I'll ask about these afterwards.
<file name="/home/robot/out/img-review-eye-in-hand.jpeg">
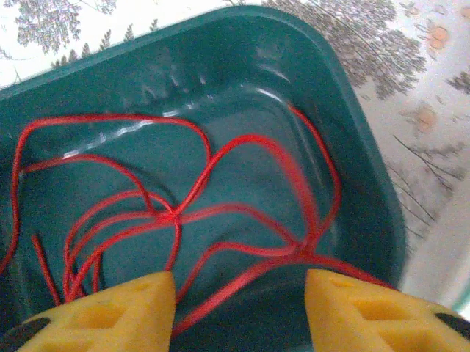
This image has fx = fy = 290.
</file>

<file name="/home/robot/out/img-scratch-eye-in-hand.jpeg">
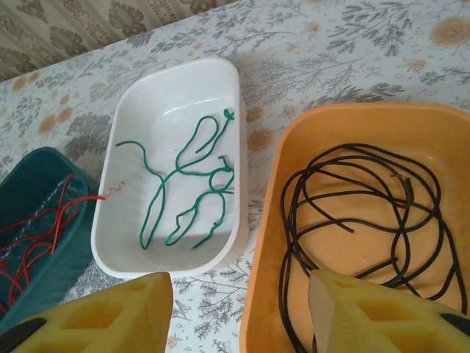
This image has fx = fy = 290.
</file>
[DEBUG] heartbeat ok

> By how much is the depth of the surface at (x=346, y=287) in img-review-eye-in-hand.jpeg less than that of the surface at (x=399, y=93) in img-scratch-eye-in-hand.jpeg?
9.1 in
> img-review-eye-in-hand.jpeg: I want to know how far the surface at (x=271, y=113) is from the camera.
approximately 7.6 in
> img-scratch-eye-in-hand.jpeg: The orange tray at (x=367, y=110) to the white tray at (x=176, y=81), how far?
approximately 9.1 in
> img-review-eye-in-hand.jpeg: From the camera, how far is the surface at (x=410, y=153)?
approximately 7.3 in
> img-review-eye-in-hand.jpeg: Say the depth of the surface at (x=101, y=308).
approximately 2.8 in
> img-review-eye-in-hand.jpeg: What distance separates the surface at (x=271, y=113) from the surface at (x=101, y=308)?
approximately 6.0 in
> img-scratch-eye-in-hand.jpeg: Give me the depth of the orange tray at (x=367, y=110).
approximately 9.6 in
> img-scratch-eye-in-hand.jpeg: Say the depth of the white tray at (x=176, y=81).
approximately 14.3 in
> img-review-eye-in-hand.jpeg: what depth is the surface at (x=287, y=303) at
approximately 6.6 in
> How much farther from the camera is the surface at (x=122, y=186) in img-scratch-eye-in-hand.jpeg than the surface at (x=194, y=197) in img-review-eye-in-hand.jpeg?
5.7 in
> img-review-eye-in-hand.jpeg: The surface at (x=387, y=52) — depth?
approximately 7.7 in
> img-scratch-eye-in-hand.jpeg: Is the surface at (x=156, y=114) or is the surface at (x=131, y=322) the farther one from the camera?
the surface at (x=156, y=114)
